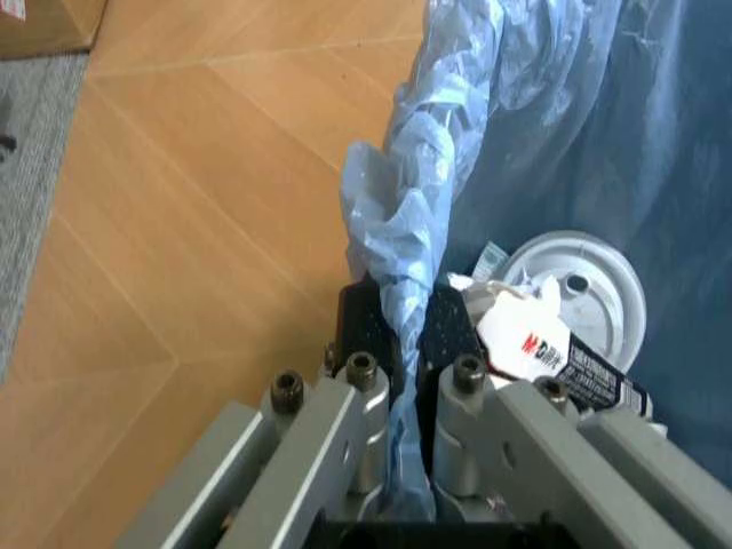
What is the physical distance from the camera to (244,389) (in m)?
0.42

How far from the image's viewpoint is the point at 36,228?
49.8 cm

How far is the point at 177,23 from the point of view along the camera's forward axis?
0.64 m

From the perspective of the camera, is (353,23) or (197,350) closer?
(197,350)

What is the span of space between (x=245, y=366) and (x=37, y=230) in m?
0.34

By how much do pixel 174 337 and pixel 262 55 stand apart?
0.38 meters

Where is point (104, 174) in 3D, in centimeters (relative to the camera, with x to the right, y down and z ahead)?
(-37.6, -11.2, 53.1)

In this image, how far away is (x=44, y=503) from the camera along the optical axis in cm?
38.6

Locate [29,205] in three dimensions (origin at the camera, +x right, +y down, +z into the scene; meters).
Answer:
(-0.467, -0.076, 0.511)

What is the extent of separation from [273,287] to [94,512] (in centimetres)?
25.7

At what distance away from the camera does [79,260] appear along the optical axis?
48.2cm

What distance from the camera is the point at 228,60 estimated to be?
61.2 centimetres

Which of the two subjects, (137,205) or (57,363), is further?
(137,205)

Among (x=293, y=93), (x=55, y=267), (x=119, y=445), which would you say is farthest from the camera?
(x=293, y=93)

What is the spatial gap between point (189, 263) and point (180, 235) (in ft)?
0.13

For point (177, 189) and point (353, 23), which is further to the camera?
point (353, 23)

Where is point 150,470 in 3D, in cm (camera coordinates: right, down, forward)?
(-23.0, 15.6, 39.6)

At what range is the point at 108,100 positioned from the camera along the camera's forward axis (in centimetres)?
58.1

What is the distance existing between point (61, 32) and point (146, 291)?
1.276 ft

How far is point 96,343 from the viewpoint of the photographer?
444 millimetres

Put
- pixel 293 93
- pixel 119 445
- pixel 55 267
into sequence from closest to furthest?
1. pixel 119 445
2. pixel 55 267
3. pixel 293 93

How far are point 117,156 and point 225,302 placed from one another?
0.26 meters

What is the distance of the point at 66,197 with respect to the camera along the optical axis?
1.698 feet
